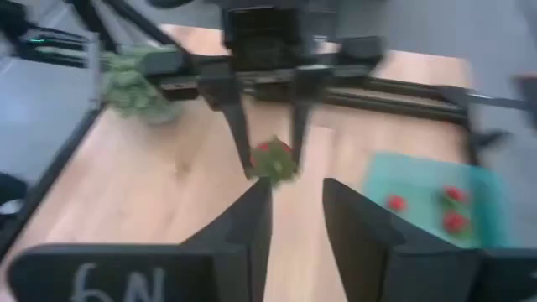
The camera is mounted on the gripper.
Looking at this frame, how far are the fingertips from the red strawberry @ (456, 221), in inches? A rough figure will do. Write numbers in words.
seventeen inches

